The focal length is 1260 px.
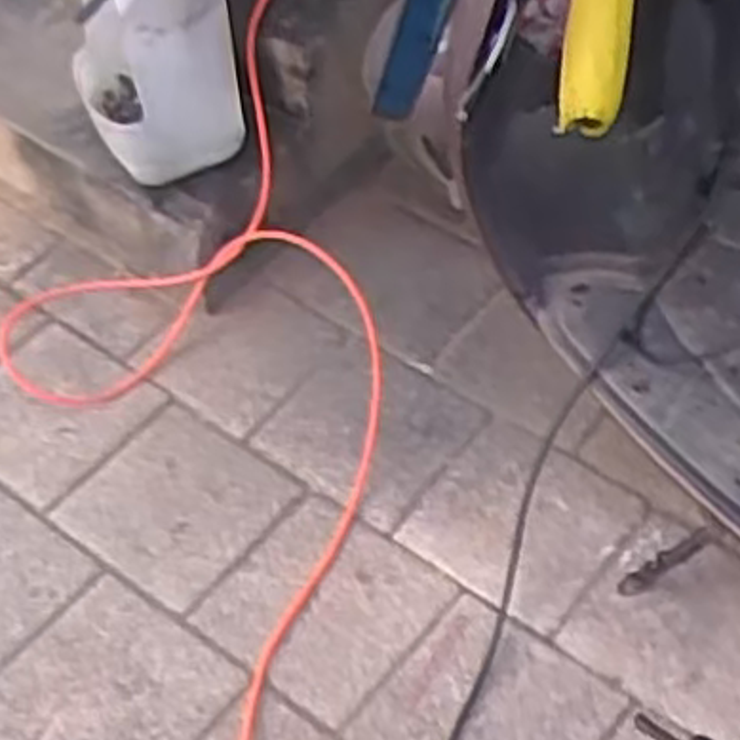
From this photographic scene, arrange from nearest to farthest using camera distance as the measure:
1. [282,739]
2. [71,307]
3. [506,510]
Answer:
[282,739] < [506,510] < [71,307]

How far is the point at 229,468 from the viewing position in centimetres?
162.8

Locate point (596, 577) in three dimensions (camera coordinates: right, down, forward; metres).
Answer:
(0.279, 0.256, 1.534)

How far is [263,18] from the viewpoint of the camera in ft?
5.561

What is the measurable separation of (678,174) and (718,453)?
32.9 centimetres

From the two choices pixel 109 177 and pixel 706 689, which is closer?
pixel 706 689

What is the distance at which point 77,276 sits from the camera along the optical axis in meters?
1.831

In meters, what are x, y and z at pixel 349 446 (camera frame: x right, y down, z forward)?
(-0.027, 0.100, 1.648)

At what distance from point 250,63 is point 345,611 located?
0.730m

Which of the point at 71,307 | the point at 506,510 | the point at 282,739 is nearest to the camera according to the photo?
the point at 282,739

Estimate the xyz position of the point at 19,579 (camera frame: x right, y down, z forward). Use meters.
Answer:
(-0.428, 0.256, 1.537)

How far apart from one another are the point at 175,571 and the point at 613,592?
53.6 cm

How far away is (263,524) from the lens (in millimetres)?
1580

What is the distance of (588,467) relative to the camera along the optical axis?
162.7 centimetres

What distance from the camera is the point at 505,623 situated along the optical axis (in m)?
1.496

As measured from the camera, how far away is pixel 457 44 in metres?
1.220

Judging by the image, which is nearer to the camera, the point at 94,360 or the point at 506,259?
the point at 506,259

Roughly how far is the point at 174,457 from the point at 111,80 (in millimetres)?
493

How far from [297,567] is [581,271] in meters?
0.499

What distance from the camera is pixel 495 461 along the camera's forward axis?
1624mm

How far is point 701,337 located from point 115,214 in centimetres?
82.4

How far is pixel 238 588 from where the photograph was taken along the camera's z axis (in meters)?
1.533
